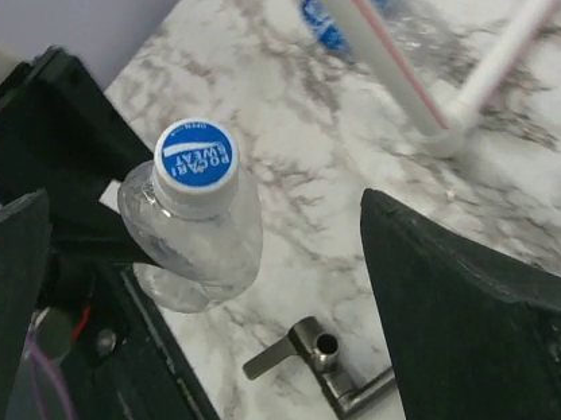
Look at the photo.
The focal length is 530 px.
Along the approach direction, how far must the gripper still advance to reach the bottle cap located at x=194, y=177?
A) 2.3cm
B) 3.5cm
A
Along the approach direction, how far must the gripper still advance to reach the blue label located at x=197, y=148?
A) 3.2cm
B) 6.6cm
A
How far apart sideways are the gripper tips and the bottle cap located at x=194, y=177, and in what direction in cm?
Left: 0.4cm.
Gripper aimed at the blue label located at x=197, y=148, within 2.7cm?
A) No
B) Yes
B
